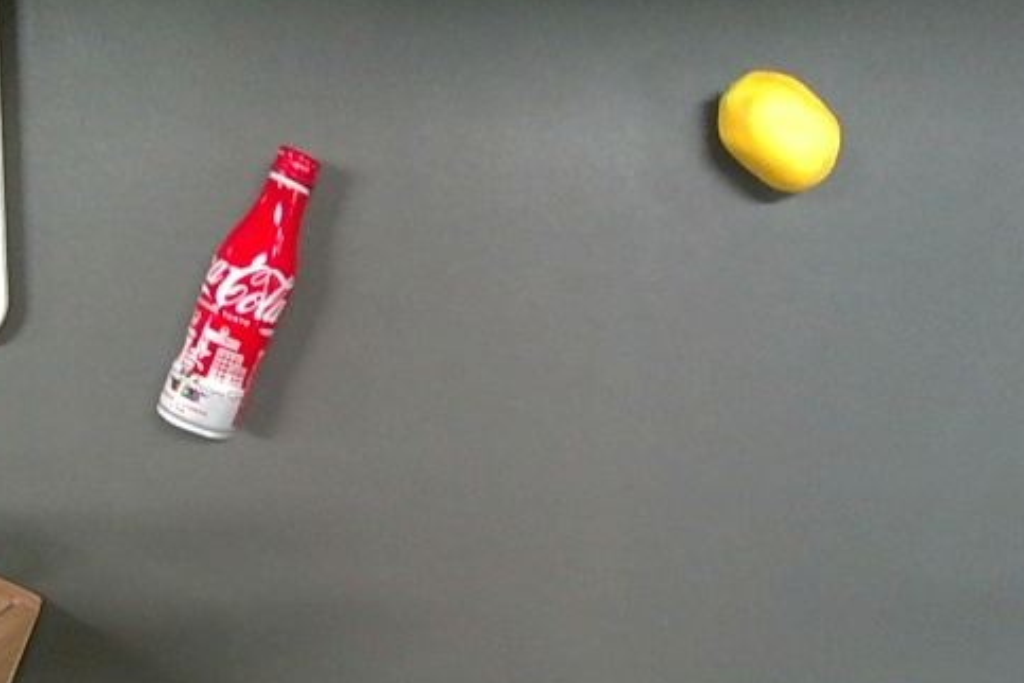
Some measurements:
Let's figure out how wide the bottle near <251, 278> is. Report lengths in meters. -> I'd estimate 0.050 m.
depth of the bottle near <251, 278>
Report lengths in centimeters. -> I'd estimate 50.3 cm.
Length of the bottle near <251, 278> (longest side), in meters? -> It measures roughly 0.188 m.
